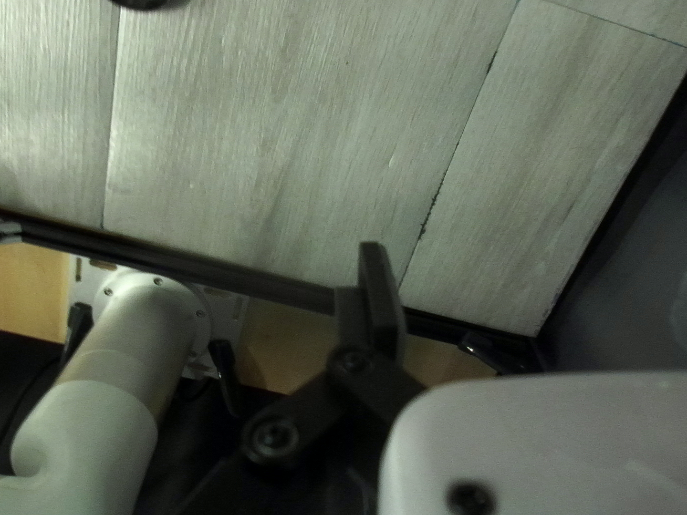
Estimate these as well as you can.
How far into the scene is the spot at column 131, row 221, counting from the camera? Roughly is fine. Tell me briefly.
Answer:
Approximately 50 cm.
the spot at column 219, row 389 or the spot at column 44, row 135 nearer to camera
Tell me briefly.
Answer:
Looks like the spot at column 44, row 135.
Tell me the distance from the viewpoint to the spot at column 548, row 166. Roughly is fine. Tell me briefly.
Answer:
The spot at column 548, row 166 sits about 48 cm away.
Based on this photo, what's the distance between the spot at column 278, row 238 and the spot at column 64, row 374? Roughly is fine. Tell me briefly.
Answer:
Close to 22 cm.
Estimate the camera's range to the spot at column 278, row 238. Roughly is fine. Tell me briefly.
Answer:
Looks like 51 cm.
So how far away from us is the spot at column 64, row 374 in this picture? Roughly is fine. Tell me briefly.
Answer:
Depth: 39 cm.
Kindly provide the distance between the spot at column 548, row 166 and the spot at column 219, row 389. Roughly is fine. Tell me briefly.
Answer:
43 cm or so.
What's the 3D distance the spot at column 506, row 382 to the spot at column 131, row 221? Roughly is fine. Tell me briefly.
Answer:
That's roughly 48 cm.
